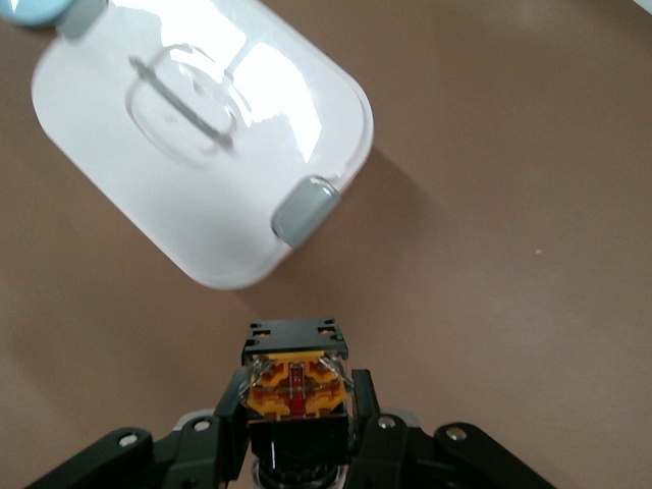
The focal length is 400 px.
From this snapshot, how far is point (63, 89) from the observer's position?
396 millimetres

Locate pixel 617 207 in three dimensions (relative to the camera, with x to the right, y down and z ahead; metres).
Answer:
(0.334, -0.045, 0.451)

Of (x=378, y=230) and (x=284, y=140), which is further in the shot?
(x=378, y=230)

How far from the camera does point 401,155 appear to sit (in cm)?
49.4

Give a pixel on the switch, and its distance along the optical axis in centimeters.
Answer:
(294,380), 12.6 centimeters

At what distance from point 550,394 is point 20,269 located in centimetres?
73.2

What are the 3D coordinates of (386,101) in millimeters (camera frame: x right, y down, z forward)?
(74, -185, 501)

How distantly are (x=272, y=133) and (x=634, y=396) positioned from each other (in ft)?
1.59

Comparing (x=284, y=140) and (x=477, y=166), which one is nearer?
(x=284, y=140)

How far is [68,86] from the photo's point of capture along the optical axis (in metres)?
0.40

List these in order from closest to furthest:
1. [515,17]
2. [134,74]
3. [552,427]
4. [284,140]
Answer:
[284,140] → [134,74] → [552,427] → [515,17]

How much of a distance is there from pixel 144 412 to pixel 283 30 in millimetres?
502

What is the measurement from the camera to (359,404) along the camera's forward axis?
5.10 inches

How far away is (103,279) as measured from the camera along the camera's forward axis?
55.0cm

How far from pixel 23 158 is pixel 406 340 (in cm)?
61.3

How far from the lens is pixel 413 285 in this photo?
48.3 centimetres

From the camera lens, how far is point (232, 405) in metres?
0.13

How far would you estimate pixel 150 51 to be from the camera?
38.5cm
